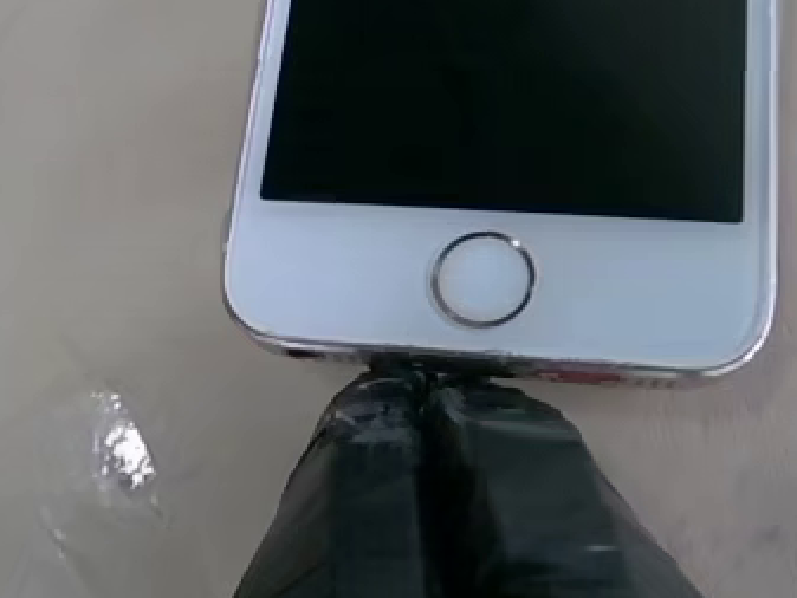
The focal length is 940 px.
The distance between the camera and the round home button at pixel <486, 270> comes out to 10 centimeters.
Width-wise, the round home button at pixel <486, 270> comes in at 1 centimeter.
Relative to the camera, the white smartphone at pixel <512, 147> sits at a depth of 10 centimeters.
